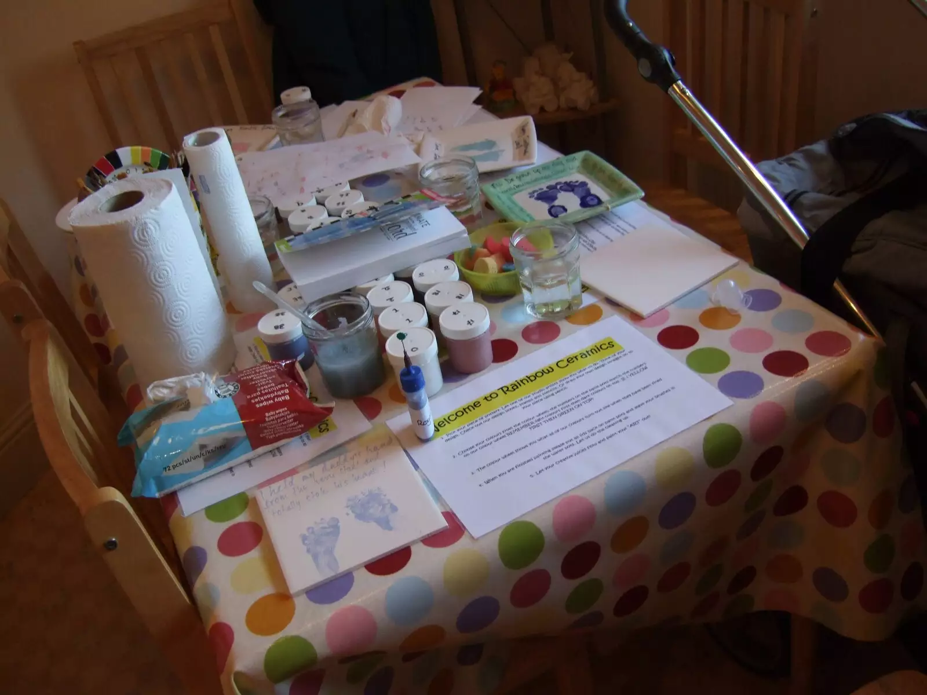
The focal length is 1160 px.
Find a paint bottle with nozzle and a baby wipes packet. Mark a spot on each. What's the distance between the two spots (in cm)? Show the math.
Paint bottle with nozzle: pixel (415, 397), depth ≈ 111.4 cm
Baby wipes packet: pixel (219, 426), depth ≈ 115.4 cm
Difference across the image ≈ 19.9 cm
Depth difference = 115.4 − 111.4 = 4.0 cm
Straight-line distance = √(difference across the image² + depth difference²) = √(19.9² + 4.0²) = 20.3 cm
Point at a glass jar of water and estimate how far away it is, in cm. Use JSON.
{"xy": [548, 268], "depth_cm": 126.3}
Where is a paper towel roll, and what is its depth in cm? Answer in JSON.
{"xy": [153, 279], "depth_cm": 117.2}
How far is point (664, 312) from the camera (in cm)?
123.3
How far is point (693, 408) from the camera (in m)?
1.110
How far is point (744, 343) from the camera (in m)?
1.164
